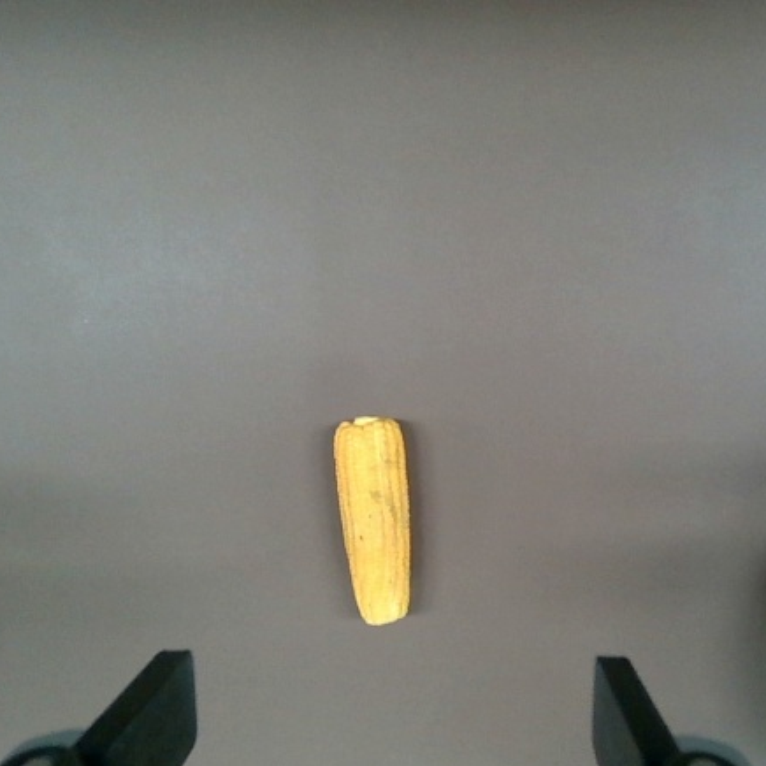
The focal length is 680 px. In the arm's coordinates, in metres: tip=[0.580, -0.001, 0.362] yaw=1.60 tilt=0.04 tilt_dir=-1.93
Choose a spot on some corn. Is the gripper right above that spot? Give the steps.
Corn: at (373, 484)
Going straight down, the gripper lands at: (442, 454)
Offset right in the picture: about -0.048 m
Offset up in the picture: about -0.014 m
Picture right, in the arm's axes = (cos(yaw), sin(yaw)) = (cos(1.60), sin(1.60)) = (-0.029, 1.000)
Picture up, in the arm's axes = (-sin(yaw), cos(yaw)) = (-1.000, -0.029)
Move = offset right * picture right + offset up * picture up = -0.048 * (-0.029, 1.000) + (-0.014) * (-1.000, -0.029) = (0.015, -0.048) m
New position = tip + move = (0.580, -0.001) + (0.015, -0.048) = (0.595, -0.049) m
Length of the move = sqrt(0.015^2 + (-0.048)^2) = 0.050 m
Lined up (within 0.02 m)? 0.050 >= 0.02, so no
